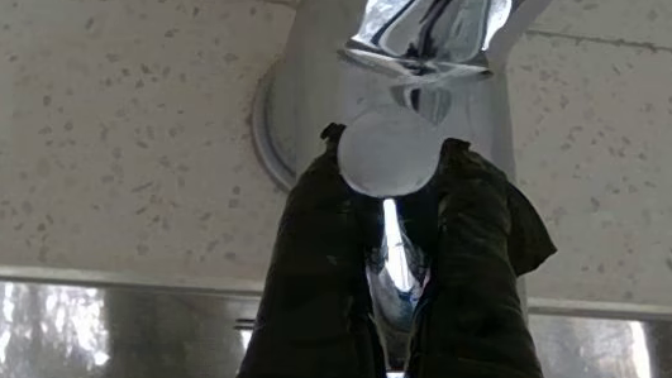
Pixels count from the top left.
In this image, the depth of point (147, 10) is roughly 25.0 cm.
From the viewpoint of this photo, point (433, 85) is 17.4 cm away.
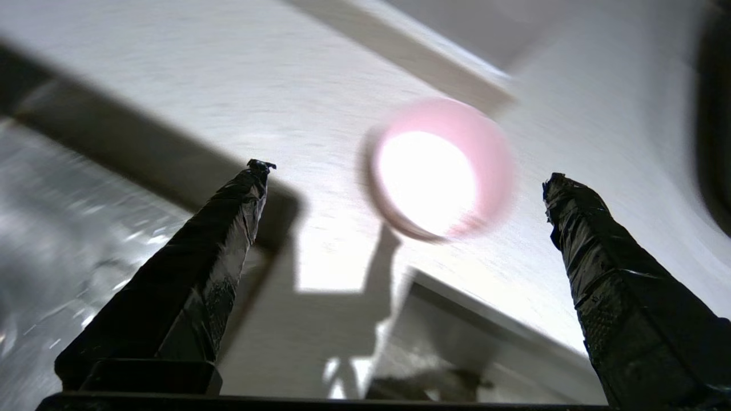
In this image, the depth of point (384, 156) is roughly 35.0 cm.
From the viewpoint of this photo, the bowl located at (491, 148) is 37.7 cm away.
